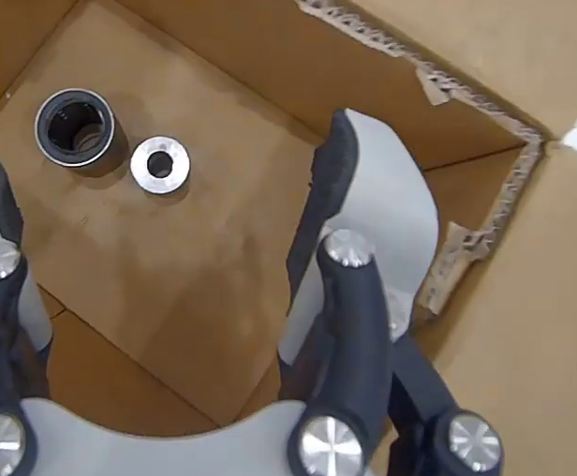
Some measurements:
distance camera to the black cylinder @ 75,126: 10.8 inches
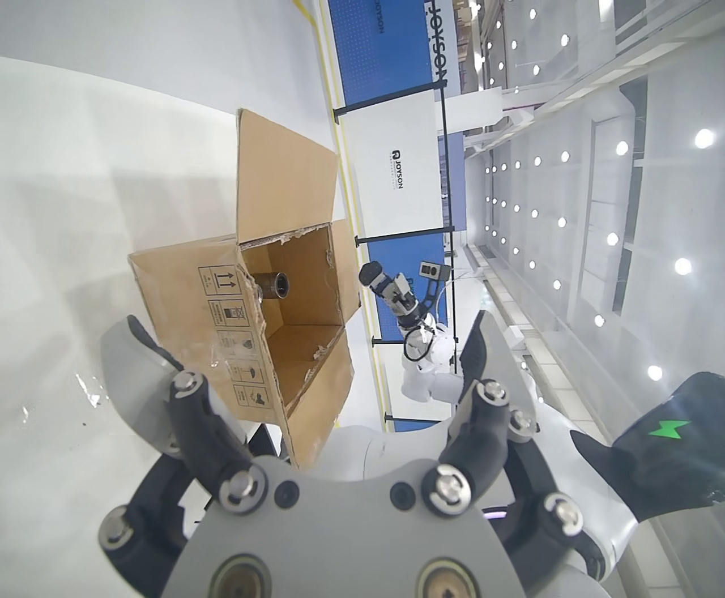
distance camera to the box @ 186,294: 12.2 inches
